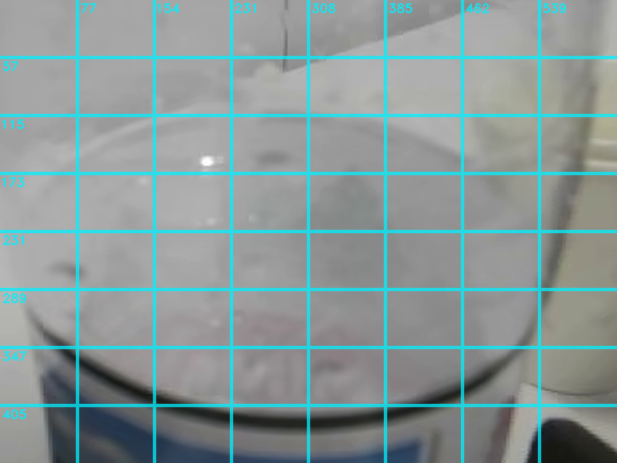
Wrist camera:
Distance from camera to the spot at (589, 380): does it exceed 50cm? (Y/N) N
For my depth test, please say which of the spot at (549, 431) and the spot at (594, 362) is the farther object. spot at (594, 362)
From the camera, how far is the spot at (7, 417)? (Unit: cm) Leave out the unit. 21.9
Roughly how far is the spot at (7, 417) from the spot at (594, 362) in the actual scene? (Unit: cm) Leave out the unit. 18.8
